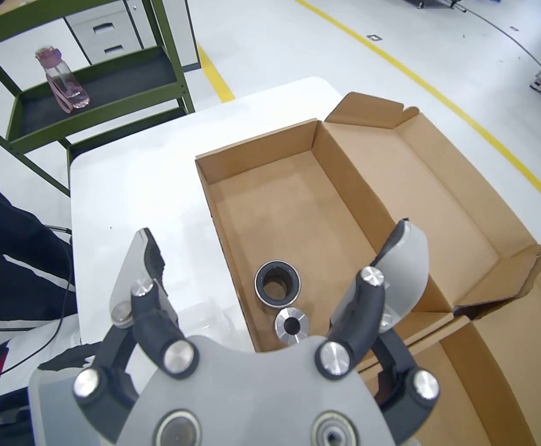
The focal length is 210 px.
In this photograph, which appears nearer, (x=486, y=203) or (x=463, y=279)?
(x=463, y=279)

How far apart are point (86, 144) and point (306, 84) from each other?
3.927ft

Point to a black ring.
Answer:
(278,283)

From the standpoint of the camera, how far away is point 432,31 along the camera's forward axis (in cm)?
170.7

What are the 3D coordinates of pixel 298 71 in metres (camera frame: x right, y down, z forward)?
(0.199, -1.108, 1.442)

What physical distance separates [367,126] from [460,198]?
0.20m

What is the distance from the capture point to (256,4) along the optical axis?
1.97 m

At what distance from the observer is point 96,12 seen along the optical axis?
104.3 cm

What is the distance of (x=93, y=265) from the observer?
309 millimetres

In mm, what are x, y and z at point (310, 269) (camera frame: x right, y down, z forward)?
(54, 67, 298)

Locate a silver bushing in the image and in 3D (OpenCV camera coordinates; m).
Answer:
(292,325), at (0.023, 0.115, 0.234)

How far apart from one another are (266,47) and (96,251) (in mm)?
1965

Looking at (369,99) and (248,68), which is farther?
(248,68)

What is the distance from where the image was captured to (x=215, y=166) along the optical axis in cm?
32.7

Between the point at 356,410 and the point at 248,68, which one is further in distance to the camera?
the point at 248,68

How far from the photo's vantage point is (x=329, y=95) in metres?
0.45

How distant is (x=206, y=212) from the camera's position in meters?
0.34

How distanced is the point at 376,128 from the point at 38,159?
180.0 centimetres

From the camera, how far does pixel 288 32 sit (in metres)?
1.69
